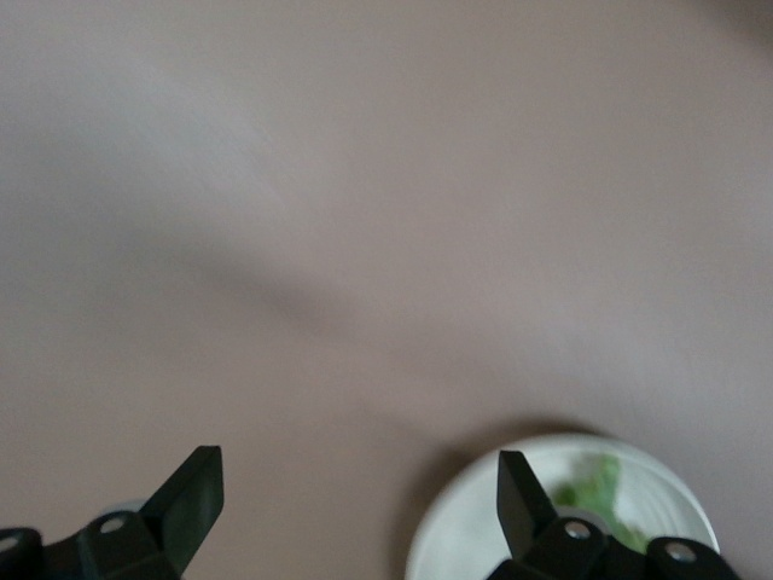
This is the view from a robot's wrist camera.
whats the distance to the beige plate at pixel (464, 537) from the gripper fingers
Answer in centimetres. 17.2 cm.
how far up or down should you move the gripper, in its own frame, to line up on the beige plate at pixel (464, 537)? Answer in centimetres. 10.4 cm down.
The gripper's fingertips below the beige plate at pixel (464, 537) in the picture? No.
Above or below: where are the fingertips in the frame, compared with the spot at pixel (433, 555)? Above.
